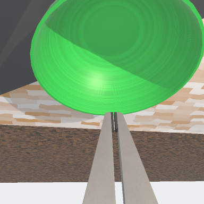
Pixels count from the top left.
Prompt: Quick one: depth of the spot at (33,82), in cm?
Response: 33.6

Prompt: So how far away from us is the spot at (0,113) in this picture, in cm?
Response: 41.7

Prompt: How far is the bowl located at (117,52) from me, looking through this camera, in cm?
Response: 28.7

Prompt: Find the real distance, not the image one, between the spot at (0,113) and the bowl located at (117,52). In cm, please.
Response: 31.0

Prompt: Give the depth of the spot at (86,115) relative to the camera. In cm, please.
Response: 44.1

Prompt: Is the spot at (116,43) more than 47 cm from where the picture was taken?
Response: No.

